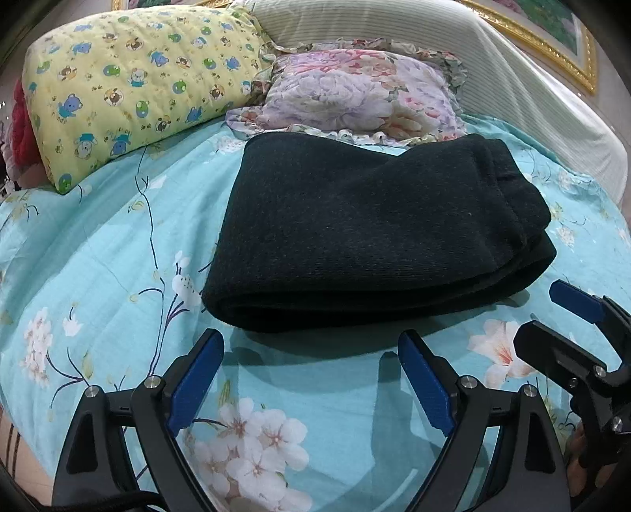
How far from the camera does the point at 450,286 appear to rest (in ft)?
0.363

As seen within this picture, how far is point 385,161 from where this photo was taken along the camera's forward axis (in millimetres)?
153

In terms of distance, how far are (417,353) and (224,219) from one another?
0.110 m

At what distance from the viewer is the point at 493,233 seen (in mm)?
118

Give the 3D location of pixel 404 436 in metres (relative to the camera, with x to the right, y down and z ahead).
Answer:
(0.044, 0.081, 0.087)

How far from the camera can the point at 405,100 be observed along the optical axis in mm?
328

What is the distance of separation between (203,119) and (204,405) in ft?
1.393

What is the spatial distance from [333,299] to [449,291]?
0.213 ft

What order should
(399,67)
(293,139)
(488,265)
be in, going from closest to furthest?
1. (488,265)
2. (293,139)
3. (399,67)

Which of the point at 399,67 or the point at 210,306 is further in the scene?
the point at 399,67

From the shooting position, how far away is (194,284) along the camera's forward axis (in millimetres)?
146

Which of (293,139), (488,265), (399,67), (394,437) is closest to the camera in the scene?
(394,437)

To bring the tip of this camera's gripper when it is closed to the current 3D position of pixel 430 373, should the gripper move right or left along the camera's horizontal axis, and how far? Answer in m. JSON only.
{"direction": "right", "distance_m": 0.045}

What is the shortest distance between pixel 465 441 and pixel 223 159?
0.348 meters

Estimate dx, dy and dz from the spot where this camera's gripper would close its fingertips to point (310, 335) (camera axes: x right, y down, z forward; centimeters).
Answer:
(0.1, 0.4, -0.2)

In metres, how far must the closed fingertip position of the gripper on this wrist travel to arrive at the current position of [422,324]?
0.069

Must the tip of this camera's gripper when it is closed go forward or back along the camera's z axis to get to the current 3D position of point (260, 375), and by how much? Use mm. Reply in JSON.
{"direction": "back", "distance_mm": 20}

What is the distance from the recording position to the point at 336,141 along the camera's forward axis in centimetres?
16.6

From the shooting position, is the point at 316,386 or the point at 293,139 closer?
the point at 316,386

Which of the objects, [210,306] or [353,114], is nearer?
[210,306]

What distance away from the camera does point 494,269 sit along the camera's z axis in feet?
0.381

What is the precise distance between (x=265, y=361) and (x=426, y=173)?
13.9cm

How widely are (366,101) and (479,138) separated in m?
0.262

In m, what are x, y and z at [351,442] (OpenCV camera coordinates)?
(0.019, 0.080, 0.087)

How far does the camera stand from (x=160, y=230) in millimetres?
188

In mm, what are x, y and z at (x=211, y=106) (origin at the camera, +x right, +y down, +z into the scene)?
(-168, -271, 325)

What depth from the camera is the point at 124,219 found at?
0.194m
